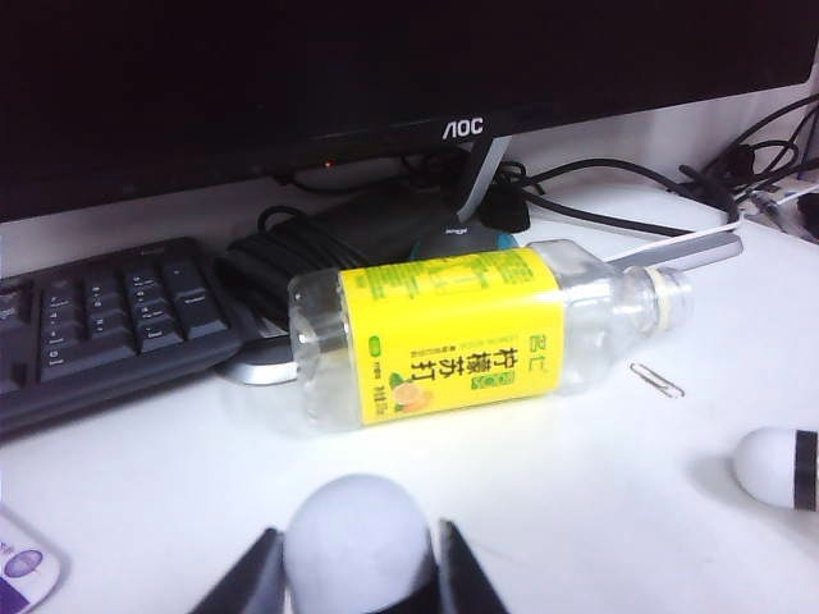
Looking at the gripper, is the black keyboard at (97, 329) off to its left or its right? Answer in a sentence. Relative to the gripper, the black keyboard at (97, 329) is on the left.
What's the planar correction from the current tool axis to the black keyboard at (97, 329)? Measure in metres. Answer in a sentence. Aligning the claw with the black keyboard at (97, 329) in the gripper's frame takes 0.137 m left and 0.056 m down.
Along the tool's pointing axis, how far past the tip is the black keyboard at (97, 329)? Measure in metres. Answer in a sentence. Projected onto the approach axis, the distance from the fingertips to the black keyboard at (97, 329) comes to 0.159 m.
